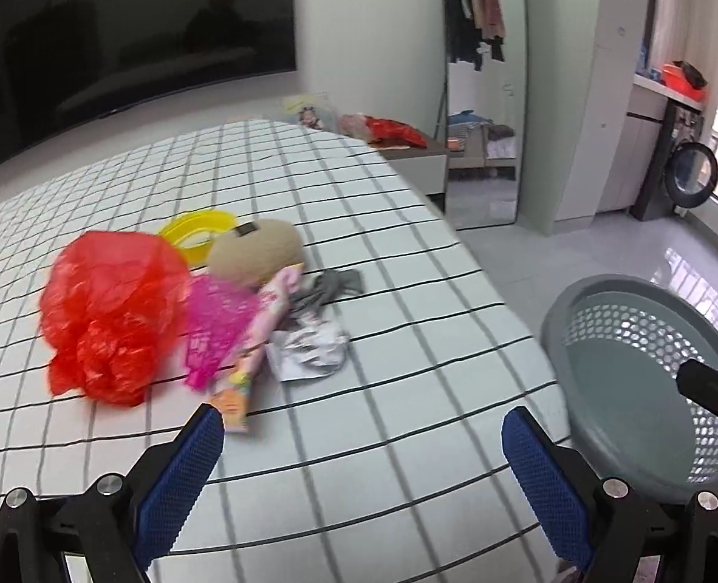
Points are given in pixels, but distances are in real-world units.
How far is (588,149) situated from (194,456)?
181.7 cm

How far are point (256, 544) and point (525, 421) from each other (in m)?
0.14

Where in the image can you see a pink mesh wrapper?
[218,325]

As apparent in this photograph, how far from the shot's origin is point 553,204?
1570 mm

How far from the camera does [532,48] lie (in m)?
1.29

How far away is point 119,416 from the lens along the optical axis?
197mm

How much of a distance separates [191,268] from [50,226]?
0.32 metres

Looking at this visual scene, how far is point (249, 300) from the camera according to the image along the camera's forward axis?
22.2cm

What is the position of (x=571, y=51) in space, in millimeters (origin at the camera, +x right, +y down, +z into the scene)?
(879, -1018, 1129)

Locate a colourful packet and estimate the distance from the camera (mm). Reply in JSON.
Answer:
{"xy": [254, 368], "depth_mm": 195}

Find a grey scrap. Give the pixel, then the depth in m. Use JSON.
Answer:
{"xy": [336, 282], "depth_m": 0.273}

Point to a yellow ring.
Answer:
(197,231)

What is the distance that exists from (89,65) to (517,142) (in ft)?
6.01

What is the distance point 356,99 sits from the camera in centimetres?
140.3

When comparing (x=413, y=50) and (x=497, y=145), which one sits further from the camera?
(x=497, y=145)

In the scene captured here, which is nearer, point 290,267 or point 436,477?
point 436,477

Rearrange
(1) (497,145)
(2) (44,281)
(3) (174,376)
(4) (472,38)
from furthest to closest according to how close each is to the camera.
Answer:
1. (1) (497,145)
2. (4) (472,38)
3. (2) (44,281)
4. (3) (174,376)

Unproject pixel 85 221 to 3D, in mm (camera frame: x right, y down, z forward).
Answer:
(-363, -97, 392)

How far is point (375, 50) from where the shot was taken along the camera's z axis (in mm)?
1272

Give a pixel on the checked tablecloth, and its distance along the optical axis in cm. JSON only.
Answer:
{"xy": [363, 507], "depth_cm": 16.4}

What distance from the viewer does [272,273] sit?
0.26 m

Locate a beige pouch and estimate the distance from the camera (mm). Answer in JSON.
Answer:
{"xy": [257, 252], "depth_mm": 256}

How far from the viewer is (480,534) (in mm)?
150
